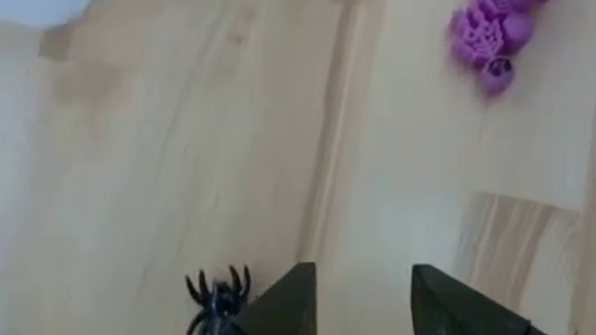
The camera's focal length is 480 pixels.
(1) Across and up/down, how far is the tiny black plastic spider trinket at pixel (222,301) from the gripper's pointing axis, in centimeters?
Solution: To center the tiny black plastic spider trinket at pixel (222,301) on the tool axis, the gripper moves 4.6 centimeters left and 3.8 centimeters down.
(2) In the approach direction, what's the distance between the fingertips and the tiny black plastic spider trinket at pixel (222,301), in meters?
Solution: Around 0.054 meters to go.
